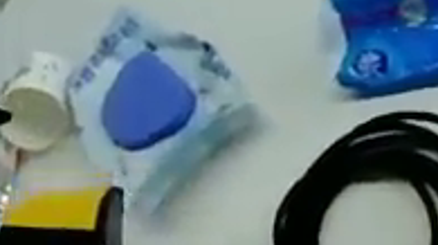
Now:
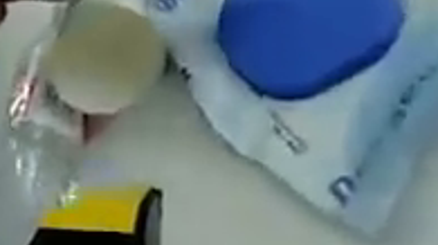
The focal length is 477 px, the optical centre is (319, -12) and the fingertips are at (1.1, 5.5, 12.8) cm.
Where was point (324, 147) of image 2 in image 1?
[136, 175]
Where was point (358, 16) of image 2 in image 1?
[171, 107]
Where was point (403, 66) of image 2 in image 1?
[183, 137]
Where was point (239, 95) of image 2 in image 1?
[106, 144]
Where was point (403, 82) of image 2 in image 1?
[180, 145]
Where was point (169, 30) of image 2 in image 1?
[76, 102]
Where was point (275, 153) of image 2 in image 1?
[116, 178]
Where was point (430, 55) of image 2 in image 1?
[195, 132]
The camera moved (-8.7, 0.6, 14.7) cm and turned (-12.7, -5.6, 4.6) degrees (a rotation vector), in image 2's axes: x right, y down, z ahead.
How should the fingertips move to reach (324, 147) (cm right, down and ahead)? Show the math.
Match in image 1: (136, 175)
Lens distortion: too large to triangulate
Depth by eye ~ 17.4 cm
Right of the camera ~ 0.2 cm
Down from the camera ~ 6.0 cm
Offset = (right, down, depth) - fingertips = (0.2, 6.0, 17.4) - (1.1, 5.5, 12.8) = (-0.9, 0.5, 4.6) cm
Between the fingers? no
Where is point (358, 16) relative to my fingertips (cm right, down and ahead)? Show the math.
Match in image 1: (171, 107)
Lens distortion: too large to triangulate
Depth by eye ~ 20.2 cm
Right of the camera = (x - centre x) * depth / focal length = (358 - 319) * 20.2 / 477 = 1.7 cm
Down from the camera = (y - centre y) * depth / focal length = (16 - (-12)) * 20.2 / 477 = 1.2 cm
Offset = (right, down, depth) - fingertips = (1.7, 1.2, 20.2) - (1.1, 5.5, 12.8) = (0.6, -4.3, 7.4) cm
Between the fingers? no
